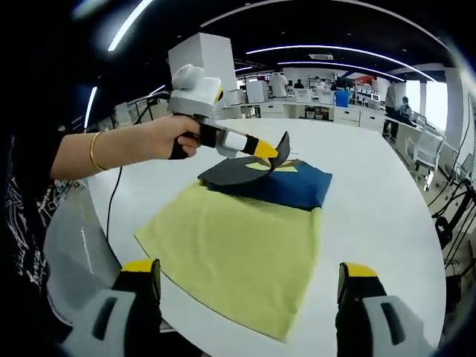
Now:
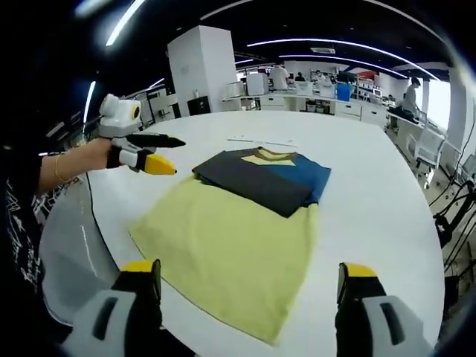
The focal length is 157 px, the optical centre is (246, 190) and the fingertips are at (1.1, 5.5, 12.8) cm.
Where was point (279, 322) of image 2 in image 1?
[289, 319]
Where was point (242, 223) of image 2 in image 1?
[248, 226]
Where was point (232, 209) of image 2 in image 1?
[239, 213]
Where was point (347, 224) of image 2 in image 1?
[349, 227]
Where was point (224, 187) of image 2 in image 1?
[230, 192]
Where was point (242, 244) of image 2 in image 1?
[250, 246]
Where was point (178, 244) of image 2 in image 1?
[186, 247]
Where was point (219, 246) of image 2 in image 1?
[227, 248]
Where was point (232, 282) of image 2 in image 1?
[240, 283]
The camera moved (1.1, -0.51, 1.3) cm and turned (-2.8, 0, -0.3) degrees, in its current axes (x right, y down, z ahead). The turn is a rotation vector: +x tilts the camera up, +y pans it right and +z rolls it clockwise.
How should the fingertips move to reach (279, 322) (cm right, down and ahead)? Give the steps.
Same point in image 1: (289, 319)
Lens distortion: too large to triangulate
Depth ≈ 13.4 cm
Right of the camera ≈ 4.0 cm
Down from the camera ≈ 15.7 cm
From the fingertips = (right, down, depth) - fingertips = (4.0, 15.7, 13.4) - (1.1, 5.5, 12.8) = (2.9, 10.2, 0.6) cm
Between the fingers? no
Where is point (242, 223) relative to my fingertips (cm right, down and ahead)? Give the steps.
Same point in image 1: (248, 226)
Lens distortion: small
With the camera's turn undone = (248, 226) rotated by (2.8, 0, 0.3) degrees = (248, 218)
Parallax in x = 248 - 242 = 6 px, too small to triangulate
Depth ≈ 27.1 cm
Right of the camera ≈ -0.8 cm
Down from the camera ≈ 5.9 cm
From the fingertips = (right, down, depth) - fingertips = (-0.8, 5.9, 27.1) - (1.1, 5.5, 12.8) = (-1.9, 0.4, 14.3) cm
Between the fingers? no
